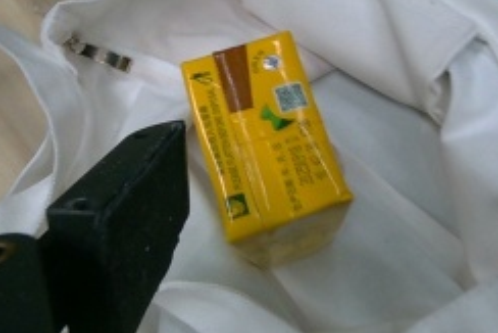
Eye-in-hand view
Prompt: Planning a pinch grasp: is the yellow carton narrower than the 5 cm finger gap? Answer yes or no.
Response: yes

Prompt: At what distance from the camera does the yellow carton appear?
Response: 14 cm

Prompt: How far off is the white cloth bag from whoever took this picture?
Response: 25 cm

Prompt: What is the true length of the yellow carton, not its size in pixels?
Response: 6 cm

